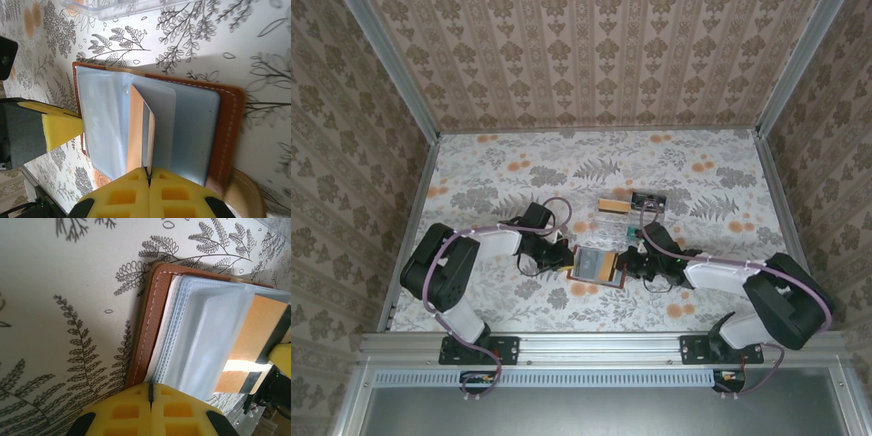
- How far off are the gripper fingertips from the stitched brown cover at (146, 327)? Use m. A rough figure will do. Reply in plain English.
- 0.04 metres.
